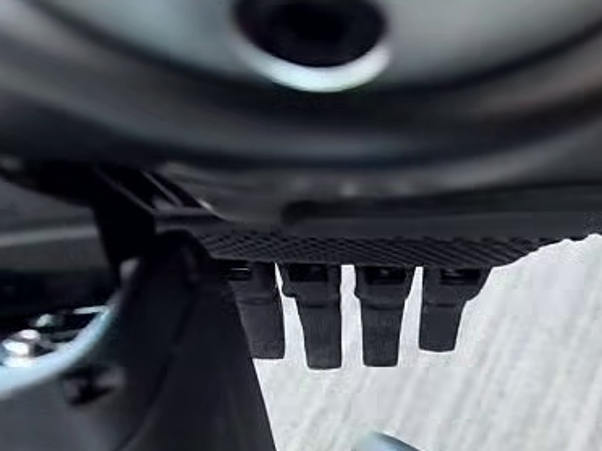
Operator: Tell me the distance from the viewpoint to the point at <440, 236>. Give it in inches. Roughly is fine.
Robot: 3
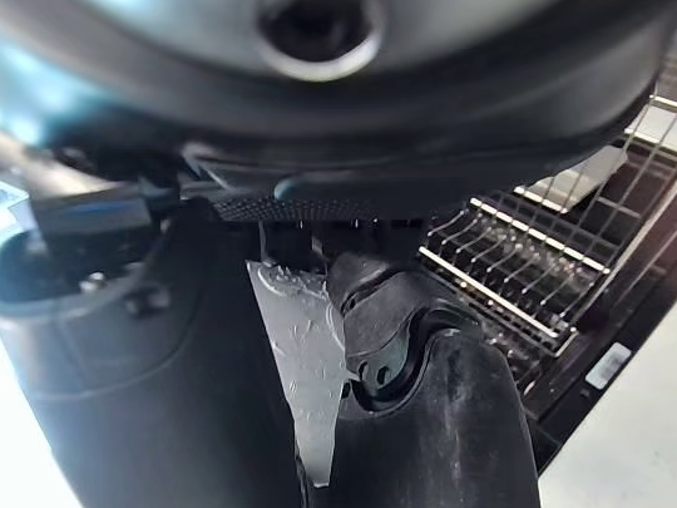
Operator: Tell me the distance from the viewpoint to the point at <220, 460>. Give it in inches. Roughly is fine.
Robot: 2
